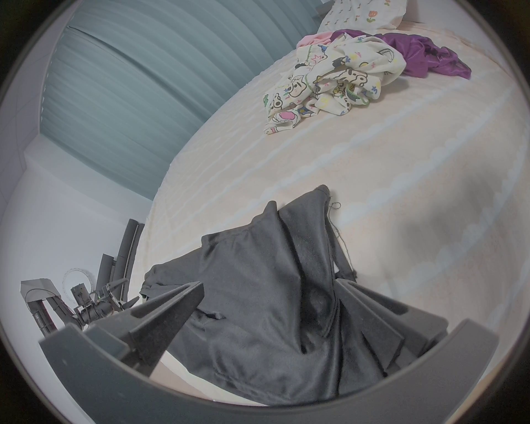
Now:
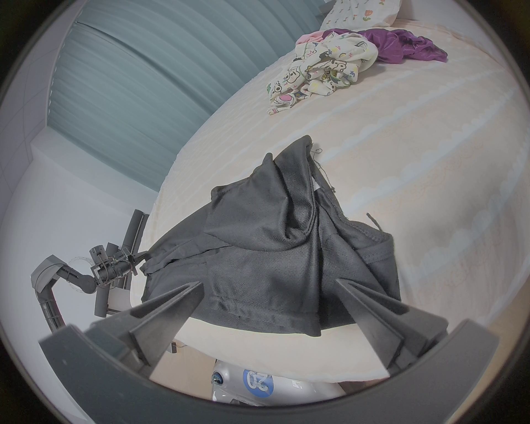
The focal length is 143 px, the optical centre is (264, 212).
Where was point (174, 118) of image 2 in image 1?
[166, 125]
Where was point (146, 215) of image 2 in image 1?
[141, 225]
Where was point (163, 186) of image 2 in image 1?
[156, 199]
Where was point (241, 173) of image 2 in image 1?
[236, 215]
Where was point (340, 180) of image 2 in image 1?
[364, 261]
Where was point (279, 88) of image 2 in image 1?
[279, 102]
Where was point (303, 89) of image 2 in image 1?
[309, 105]
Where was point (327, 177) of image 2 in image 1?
[347, 252]
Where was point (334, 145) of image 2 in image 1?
[358, 201]
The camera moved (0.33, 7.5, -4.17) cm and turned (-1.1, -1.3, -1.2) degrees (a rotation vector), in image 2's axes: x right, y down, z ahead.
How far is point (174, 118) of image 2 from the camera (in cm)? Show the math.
In image 1: (166, 125)
Lens distortion: too large to triangulate
Estimated depth ≈ 126.2 cm
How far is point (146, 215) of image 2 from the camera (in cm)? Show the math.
In image 1: (141, 225)
Lens distortion: too large to triangulate
Estimated depth ≈ 187.1 cm
